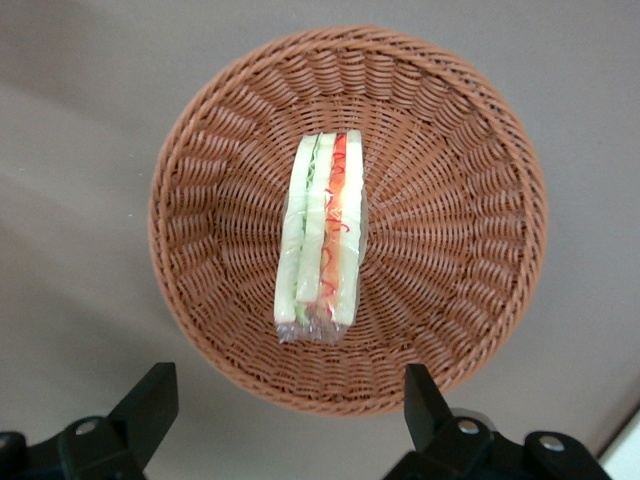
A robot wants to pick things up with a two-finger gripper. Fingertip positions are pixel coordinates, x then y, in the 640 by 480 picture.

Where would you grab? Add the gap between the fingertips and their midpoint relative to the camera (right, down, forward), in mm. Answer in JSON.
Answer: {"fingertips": [[261, 248], [378, 296]], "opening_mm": 80, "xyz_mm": [-2, 17, 247]}

